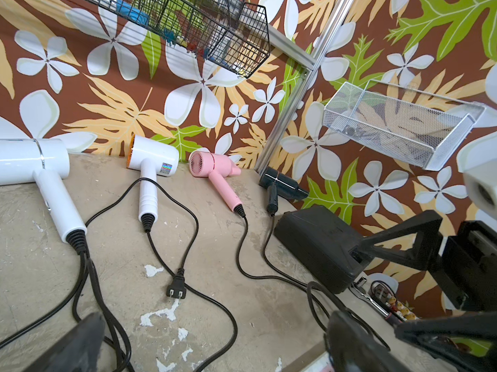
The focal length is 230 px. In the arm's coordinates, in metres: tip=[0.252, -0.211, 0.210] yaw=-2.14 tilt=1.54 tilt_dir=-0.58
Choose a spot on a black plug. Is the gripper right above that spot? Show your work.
Black plug: pixel (175, 291)
Going straight down, the gripper lands: below the picture
Gap right in the picture ≈ 0.013 m
Gap up in the picture ≈ 0.164 m
Picture right, in the arm's axes = (cos(yaw), sin(yaw)) = (cos(-2.14), sin(-2.14)) = (-0.539, -0.842)
Picture up, in the arm's axes = (-sin(yaw), cos(yaw)) = (0.842, -0.539)
Move = gap right × picture right + gap up × picture up = 0.013 × (-0.539, -0.842) + 0.164 × (0.842, -0.539) = (0.131, -0.099) m
Target = tip + move = (0.252, -0.211) + (0.131, -0.099) = (0.383, -0.310) m
Distance to move = √(0.131² + (-0.099)²) = 0.164 m
Lined up (within 0.02 m)? 0.164 ≥ 0.02, so no
